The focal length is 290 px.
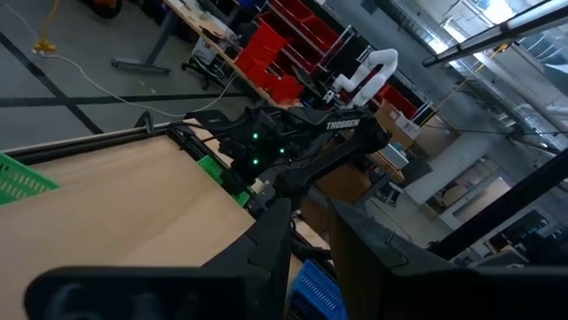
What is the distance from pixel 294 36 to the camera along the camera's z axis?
4.313m

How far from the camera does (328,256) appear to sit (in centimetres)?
77.4

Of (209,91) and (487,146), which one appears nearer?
(209,91)

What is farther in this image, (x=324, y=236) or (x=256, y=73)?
(x=324, y=236)

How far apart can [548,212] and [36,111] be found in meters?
5.897

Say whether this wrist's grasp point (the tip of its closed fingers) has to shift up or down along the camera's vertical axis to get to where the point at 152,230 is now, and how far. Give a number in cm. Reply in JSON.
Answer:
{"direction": "down", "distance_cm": 6.7}

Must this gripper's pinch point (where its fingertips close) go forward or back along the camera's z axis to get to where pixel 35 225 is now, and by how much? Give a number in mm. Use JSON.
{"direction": "forward", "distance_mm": 169}

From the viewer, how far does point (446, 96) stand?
14.305 feet

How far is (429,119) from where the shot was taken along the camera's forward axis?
446.5cm

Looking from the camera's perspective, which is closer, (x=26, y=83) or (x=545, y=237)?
(x=26, y=83)

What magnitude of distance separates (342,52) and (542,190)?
4107 mm

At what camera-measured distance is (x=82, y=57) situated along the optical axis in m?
2.362

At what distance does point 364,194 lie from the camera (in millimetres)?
2494

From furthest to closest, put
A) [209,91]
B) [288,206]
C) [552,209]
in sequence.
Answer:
[552,209] → [209,91] → [288,206]

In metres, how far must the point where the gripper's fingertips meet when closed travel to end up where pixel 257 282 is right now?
0.069

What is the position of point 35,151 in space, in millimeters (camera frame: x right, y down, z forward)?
(-420, -19, 478)

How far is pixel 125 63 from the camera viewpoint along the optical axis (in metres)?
2.650

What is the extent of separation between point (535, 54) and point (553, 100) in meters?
0.762

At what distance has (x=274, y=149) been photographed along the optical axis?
618 millimetres

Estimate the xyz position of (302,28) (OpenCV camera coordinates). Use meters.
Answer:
(0.243, -2.007, 4.268)

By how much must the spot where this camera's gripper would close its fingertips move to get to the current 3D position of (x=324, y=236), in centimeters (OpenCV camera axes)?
(34.7, 66.7, 255.5)

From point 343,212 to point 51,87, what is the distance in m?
2.424

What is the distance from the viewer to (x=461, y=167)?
14.822ft

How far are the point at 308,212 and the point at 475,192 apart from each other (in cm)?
334.2

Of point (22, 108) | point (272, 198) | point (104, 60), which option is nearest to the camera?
point (272, 198)

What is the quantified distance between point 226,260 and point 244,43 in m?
2.768

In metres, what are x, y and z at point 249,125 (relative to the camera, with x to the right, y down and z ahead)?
(-0.071, -0.073, 0.568)
